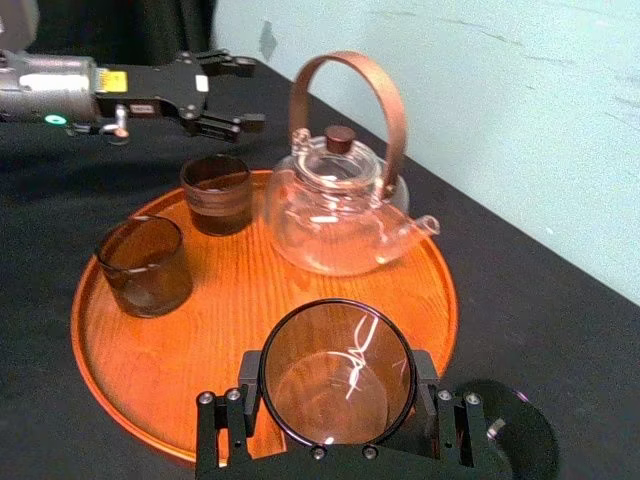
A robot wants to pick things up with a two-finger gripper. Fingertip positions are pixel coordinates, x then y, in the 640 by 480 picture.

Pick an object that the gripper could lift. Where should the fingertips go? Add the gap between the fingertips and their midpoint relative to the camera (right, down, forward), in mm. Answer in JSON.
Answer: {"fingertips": [[175, 202], [261, 192]], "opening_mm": 90, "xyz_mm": [-109, -52, 417]}

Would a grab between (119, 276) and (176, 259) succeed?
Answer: No

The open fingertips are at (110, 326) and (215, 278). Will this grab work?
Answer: No

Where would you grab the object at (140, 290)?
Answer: [[92, 285], [199, 251]]

